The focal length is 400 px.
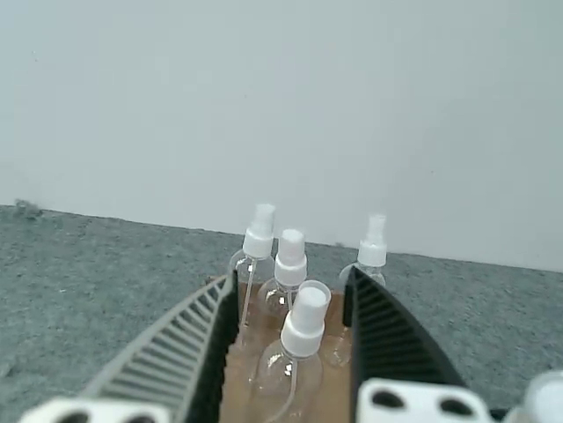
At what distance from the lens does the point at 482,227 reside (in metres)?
0.603

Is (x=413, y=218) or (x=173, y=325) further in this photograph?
(x=413, y=218)

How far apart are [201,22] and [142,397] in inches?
18.35

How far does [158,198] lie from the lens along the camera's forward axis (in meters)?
0.568

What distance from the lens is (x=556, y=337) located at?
487mm

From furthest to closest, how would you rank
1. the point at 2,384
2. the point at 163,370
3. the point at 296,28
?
1. the point at 296,28
2. the point at 2,384
3. the point at 163,370

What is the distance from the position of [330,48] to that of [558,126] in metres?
0.328

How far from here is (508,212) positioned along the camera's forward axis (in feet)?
1.948

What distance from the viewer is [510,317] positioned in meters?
0.503

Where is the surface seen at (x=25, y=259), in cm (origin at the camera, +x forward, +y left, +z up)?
(44.2, 28.2, -4.9)

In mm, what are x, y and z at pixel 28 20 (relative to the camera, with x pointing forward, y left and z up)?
(443, 281, 218)

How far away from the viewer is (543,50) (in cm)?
48.5

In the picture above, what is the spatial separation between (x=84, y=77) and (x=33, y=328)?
0.297 meters

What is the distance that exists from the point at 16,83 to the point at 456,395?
57.0cm

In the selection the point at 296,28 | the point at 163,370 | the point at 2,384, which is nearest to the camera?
the point at 163,370

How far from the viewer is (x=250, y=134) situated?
20.79 inches

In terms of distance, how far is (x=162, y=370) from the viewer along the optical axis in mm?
85

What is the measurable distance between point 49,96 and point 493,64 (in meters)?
0.550

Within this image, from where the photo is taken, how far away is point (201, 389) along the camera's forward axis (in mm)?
84

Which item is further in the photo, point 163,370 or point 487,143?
point 487,143

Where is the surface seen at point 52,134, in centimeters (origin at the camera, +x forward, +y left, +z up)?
(51.7, 29.4, 10.5)

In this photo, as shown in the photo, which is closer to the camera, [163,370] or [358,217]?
[163,370]

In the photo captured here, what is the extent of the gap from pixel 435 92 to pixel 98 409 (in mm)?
531
